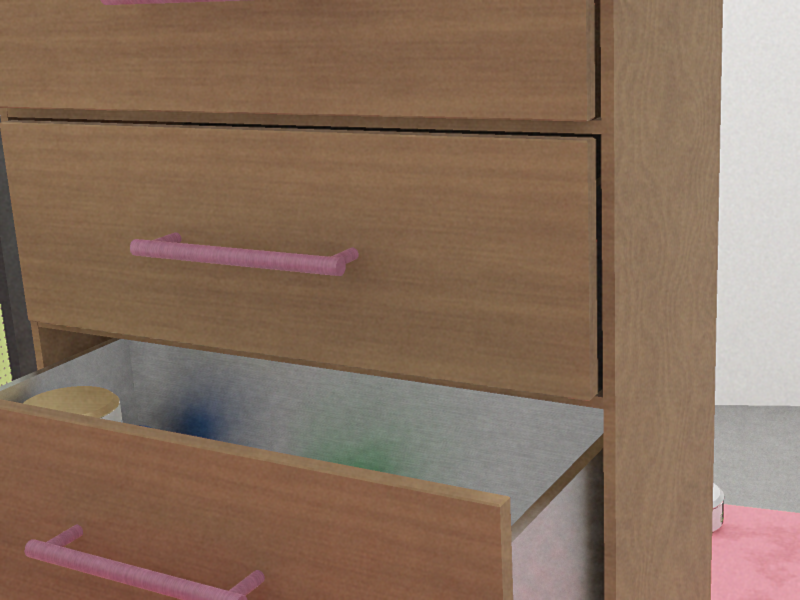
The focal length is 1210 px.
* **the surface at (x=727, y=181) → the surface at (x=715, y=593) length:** 262 centimetres
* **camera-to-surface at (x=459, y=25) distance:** 67 centimetres
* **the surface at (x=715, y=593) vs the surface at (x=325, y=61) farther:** the surface at (x=715, y=593)
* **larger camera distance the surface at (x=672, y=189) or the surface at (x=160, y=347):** the surface at (x=160, y=347)
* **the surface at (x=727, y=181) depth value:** 357 centimetres
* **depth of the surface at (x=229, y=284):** 80 centimetres
